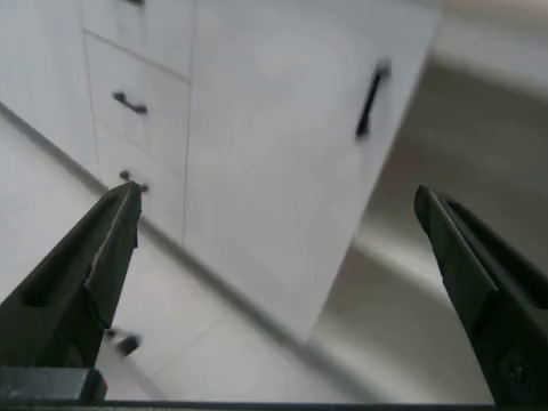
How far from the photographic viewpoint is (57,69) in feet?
3.29

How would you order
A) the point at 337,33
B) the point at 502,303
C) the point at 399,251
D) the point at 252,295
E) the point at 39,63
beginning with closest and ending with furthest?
the point at 502,303, the point at 337,33, the point at 399,251, the point at 252,295, the point at 39,63

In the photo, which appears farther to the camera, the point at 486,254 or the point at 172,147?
the point at 172,147

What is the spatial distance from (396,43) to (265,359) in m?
0.70

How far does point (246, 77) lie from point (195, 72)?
0.12 meters

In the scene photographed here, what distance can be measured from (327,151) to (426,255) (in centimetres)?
24.8

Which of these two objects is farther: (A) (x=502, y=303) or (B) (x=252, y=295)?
(B) (x=252, y=295)

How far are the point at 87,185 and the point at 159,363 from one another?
0.72 m

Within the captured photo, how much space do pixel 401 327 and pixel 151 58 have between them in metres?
0.79

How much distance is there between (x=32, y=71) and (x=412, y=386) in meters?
1.34

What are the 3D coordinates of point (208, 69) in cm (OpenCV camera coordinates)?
(-11.5, -23.9, 64.5)

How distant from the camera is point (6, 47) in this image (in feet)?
3.88

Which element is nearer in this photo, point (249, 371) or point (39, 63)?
point (249, 371)

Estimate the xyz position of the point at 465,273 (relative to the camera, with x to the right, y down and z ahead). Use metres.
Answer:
(0.050, 0.018, 0.099)

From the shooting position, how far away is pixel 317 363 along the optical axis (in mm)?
867

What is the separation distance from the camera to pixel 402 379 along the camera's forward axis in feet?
2.46

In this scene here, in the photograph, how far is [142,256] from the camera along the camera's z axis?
1.03 meters

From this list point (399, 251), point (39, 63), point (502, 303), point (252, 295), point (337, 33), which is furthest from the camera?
point (39, 63)

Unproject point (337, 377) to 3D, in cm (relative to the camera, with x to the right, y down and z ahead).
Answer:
(14.0, 38.2, 83.2)

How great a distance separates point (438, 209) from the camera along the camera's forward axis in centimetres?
11.3

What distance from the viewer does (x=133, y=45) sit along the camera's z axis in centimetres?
75.1

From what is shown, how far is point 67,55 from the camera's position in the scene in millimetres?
943

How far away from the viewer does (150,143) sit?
2.778ft
